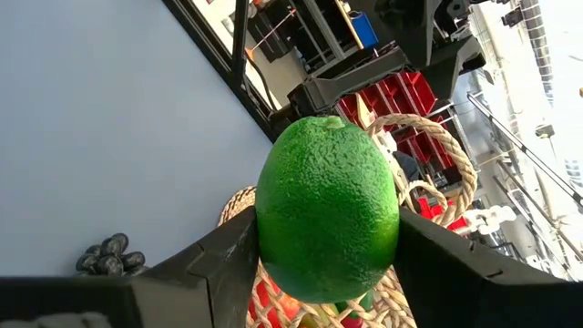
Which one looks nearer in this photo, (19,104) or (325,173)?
(325,173)

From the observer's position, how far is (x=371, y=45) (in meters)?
3.726

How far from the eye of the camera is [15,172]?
24.3cm

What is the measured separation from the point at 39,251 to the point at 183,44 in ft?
1.371

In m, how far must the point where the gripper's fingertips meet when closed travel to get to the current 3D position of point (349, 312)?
0.187

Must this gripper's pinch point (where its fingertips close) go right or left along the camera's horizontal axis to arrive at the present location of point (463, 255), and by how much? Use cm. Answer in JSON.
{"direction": "right", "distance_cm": 2.8}

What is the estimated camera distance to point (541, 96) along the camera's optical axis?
12.323 feet

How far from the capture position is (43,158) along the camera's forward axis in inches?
10.40

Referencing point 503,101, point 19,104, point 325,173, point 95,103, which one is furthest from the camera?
point 503,101

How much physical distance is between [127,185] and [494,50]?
190.77 inches

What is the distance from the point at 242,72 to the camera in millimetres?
602

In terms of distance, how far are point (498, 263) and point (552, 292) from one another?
0.061ft

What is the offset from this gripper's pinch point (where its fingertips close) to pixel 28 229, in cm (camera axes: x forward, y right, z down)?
(12.6, -22.3, 3.3)

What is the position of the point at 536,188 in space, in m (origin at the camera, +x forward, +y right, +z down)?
(4.380, 3.683, 0.344)

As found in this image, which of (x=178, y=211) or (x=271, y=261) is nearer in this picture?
(x=271, y=261)

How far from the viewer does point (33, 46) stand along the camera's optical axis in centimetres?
30.0

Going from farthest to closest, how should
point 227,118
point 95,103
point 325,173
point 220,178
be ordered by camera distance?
point 227,118
point 220,178
point 95,103
point 325,173

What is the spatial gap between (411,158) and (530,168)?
2.525 meters

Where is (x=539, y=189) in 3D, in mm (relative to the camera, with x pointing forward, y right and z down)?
(4359, 3706, 369)

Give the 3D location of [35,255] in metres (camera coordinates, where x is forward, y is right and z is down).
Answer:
(0.232, -0.204, 0.072)

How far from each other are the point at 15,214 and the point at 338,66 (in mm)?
4074

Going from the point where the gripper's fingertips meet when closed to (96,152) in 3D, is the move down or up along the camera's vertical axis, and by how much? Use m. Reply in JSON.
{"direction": "up", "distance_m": 0.032}

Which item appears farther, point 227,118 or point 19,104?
point 227,118

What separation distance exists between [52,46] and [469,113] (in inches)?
203.17

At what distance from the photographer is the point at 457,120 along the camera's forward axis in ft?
14.377

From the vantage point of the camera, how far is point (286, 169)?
0.080 meters

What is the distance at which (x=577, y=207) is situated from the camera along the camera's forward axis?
4132mm
